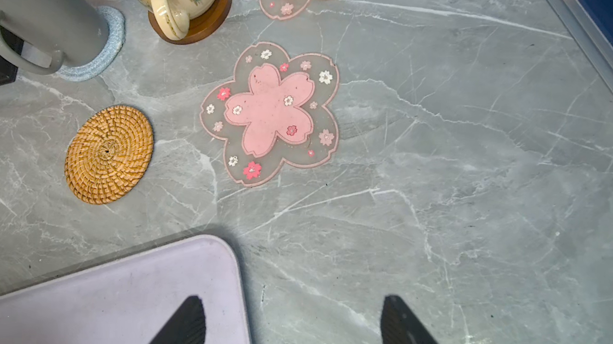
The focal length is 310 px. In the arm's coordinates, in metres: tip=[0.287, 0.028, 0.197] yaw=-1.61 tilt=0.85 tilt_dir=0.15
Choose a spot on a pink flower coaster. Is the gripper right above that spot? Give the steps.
Pink flower coaster: at (266, 113)
Going straight down, the gripper lands at: (339, 283)
Offset right in the image ≈ -0.070 m
Offset up in the image ≈ 0.153 m
Image right, in the arm's axes = (cos(yaw), sin(yaw)) = (cos(-1.61), sin(-1.61)) = (-0.039, -0.999)
Image up, in the arm's axes = (-sin(yaw), cos(yaw)) = (0.999, -0.039)
Move = offset right × image right + offset up × image up = -0.070 × (-0.039, -0.999) + 0.153 × (0.999, -0.039) = (0.156, 0.064) m
New position = tip + move = (0.287, 0.028) + (0.156, 0.064) = (0.443, 0.092) m
Length of the move = √(0.156² + 0.064²) = 0.169 m
Lined up (within 0.02 m)? 0.169 ≥ 0.02, so no
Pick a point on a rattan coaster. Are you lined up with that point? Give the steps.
Rattan coaster: at (113, 143)
Going straight down, the gripper lands at: (339, 283)
Offset right in the image ≈ -0.247 m
Offset up in the image ≈ 0.130 m
Image right, in the arm's axes = (cos(yaw), sin(yaw)) = (cos(-1.61), sin(-1.61)) = (-0.039, -0.999)
Image up, in the arm's axes = (-sin(yaw), cos(yaw)) = (0.999, -0.039)
Move = offset right × image right + offset up × image up = -0.247 × (-0.039, -0.999) + 0.130 × (0.999, -0.039) = (0.140, 0.242) m
New position = tip + move = (0.287, 0.028) + (0.140, 0.242) = (0.427, 0.270) m
Length of the move = √(0.140² + 0.242²) = 0.280 m
Lined up (within 0.02 m)? 0.280 ≥ 0.02, so no
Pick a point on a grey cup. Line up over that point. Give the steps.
Grey cup: at (26, 1)
Going straight down, the gripper lands at: (339, 283)
Offset right in the image ≈ -0.294 m
Offset up in the image ≈ 0.241 m
Image right, in the arm's axes = (cos(yaw), sin(yaw)) = (cos(-1.61), sin(-1.61)) = (-0.039, -0.999)
Image up, in the arm's axes = (-sin(yaw), cos(yaw)) = (0.999, -0.039)
Move = offset right × image right + offset up × image up = -0.294 × (-0.039, -0.999) + 0.241 × (0.999, -0.039) = (0.252, 0.284) m
New position = tip + move = (0.287, 0.028) + (0.252, 0.284) = (0.539, 0.312) m
Length of the move = √(0.252² + 0.284²) = 0.380 m
Already lined up (within 0.02 m)? 0.380 ≥ 0.02, so no
